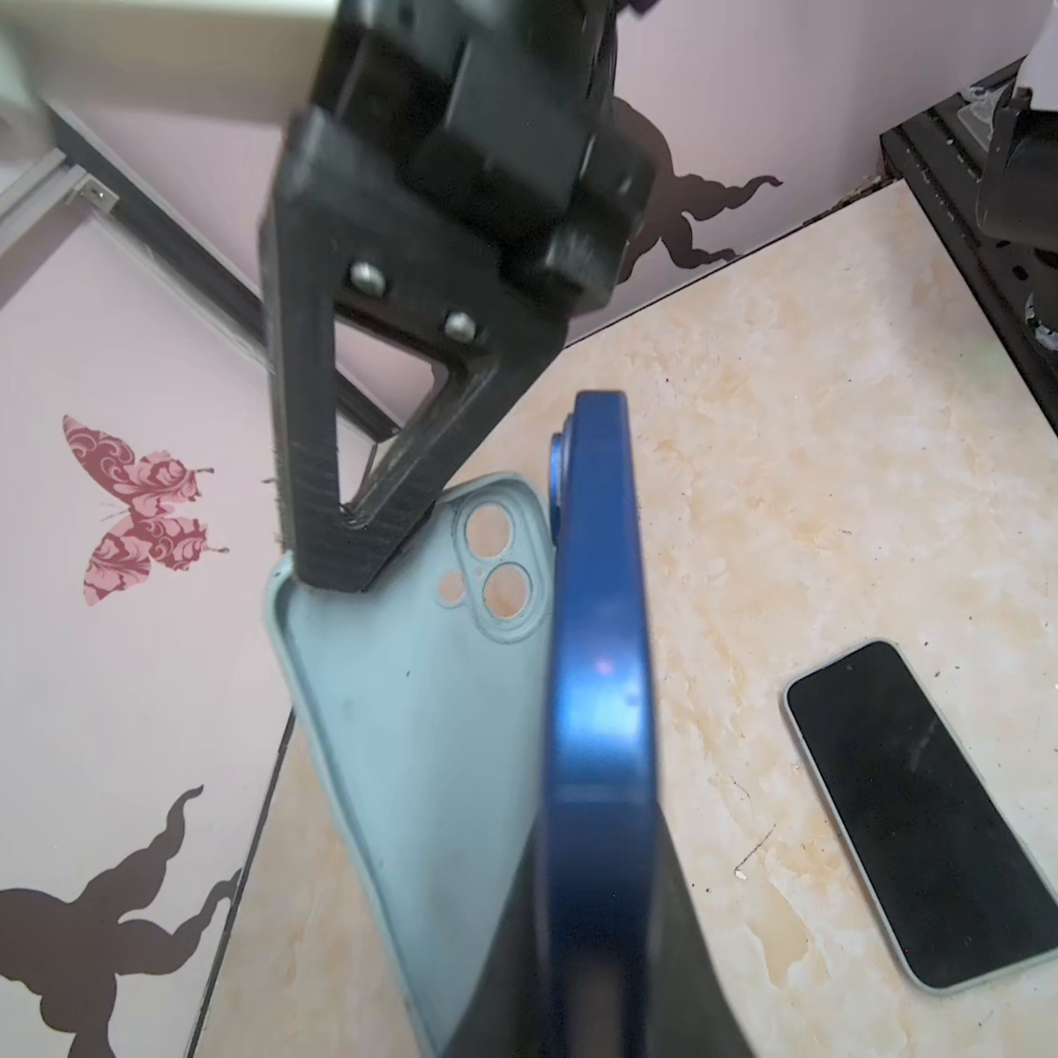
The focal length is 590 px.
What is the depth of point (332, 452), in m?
0.127
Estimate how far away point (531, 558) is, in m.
0.177
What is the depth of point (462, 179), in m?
0.114
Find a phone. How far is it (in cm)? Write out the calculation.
Pixel: (970, 909)
Opposite edges: (852, 854), (983, 788)
Apparent span = √((983 - 852)² + (854 - 788)²) = 147 px
Physical span ≈ 7.2 cm
Depth = focal length × physical span / apparent span = 590 × 7.2 / 147 = 28.9 cm
